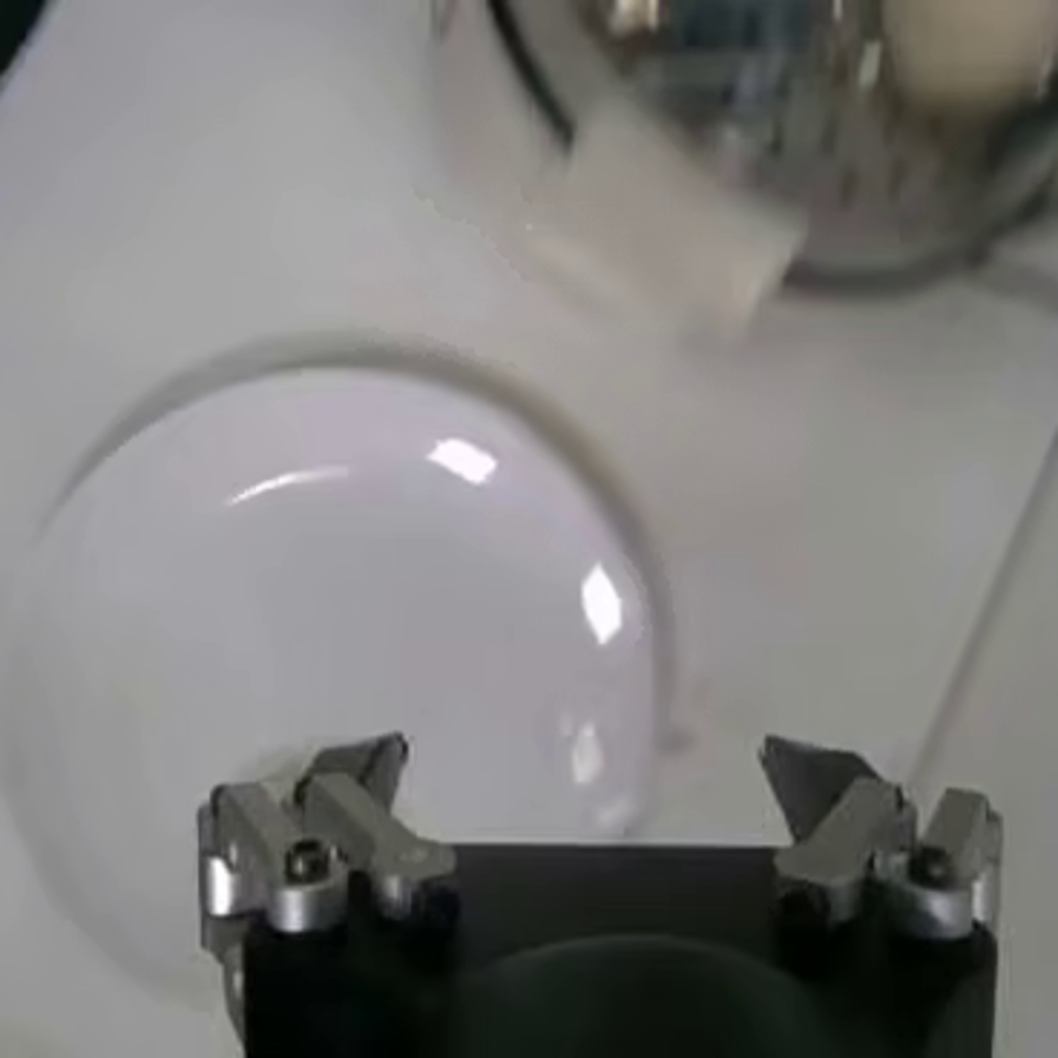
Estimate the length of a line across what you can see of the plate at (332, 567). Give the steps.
Real span ≈ 32.2 cm
Edges: (4, 778), (618, 533)
Apparent span = √((618 - 4)² + (778 - 533)²) = 661 px
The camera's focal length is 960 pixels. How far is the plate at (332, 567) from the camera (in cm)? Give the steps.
Distance from the camera = focal length × real span / apparent span = 960 × 32.2 / 661 = 46.8 cm
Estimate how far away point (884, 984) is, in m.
0.134
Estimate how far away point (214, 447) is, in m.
0.454
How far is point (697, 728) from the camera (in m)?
0.539
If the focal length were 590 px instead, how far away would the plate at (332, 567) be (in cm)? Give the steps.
Distance from the camera = focal length × real span / apparent span = 590 × 32.2 / 661 = 28.7 cm
